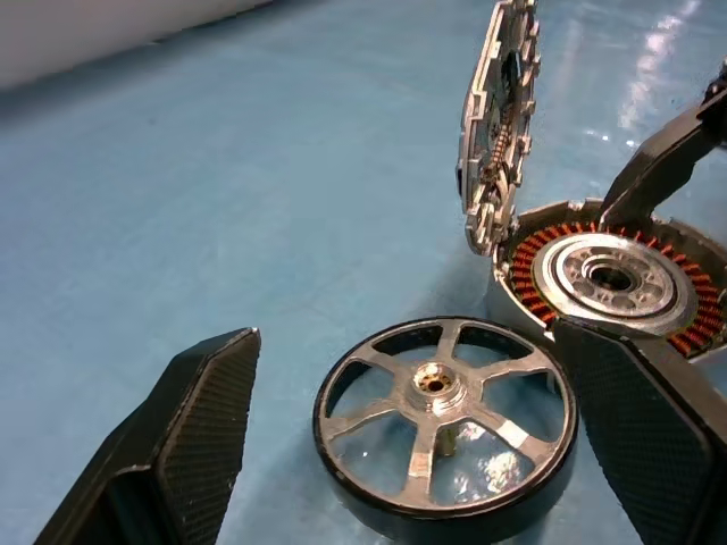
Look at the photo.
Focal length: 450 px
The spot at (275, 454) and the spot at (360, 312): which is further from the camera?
The spot at (360, 312)
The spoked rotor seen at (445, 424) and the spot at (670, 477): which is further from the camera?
The spoked rotor seen at (445, 424)
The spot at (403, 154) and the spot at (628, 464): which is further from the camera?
The spot at (403, 154)
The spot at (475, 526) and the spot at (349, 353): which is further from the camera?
The spot at (349, 353)
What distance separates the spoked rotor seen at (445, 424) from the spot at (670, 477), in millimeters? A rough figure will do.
Around 72 mm
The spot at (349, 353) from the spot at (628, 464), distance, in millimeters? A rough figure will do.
Around 102 mm
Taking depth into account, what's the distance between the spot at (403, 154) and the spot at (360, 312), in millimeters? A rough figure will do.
Around 147 mm
